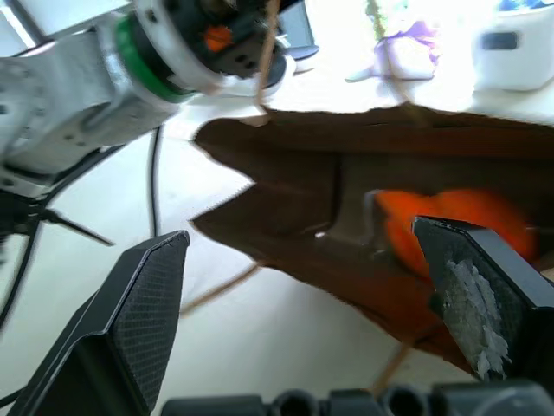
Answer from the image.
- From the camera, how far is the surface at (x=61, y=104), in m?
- Depth: 0.175 meters.
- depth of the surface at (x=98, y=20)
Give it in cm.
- Approximately 17.6 centimeters.
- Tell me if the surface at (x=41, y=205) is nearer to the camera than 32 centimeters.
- yes
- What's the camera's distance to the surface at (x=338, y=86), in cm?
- About 52.5 centimeters.
